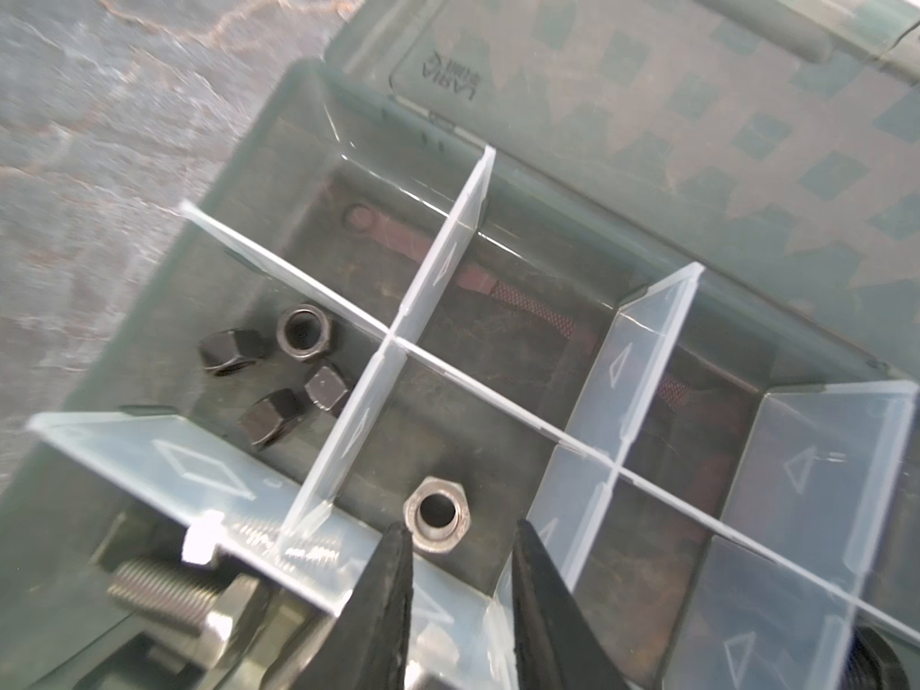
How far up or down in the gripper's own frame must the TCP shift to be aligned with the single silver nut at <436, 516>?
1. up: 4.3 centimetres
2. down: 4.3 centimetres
2.
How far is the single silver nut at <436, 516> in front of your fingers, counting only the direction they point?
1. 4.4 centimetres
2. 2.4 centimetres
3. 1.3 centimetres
1.
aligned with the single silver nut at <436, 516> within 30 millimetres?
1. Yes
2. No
2.
